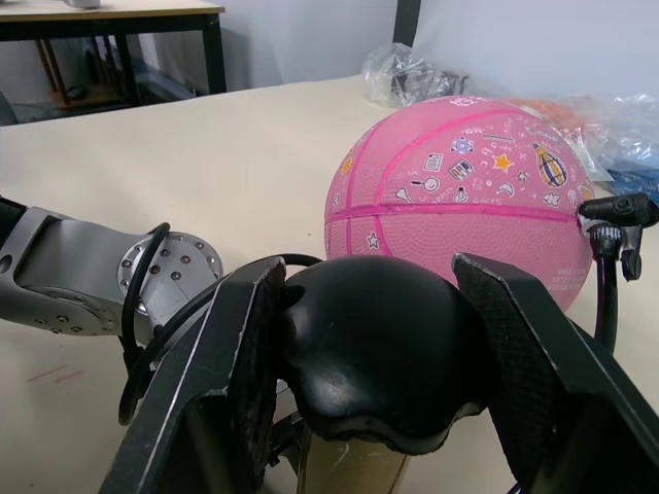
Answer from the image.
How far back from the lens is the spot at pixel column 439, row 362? 7cm.
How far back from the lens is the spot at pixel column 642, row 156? 50cm.
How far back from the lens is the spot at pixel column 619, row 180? 51cm.
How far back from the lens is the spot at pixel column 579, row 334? 6cm.
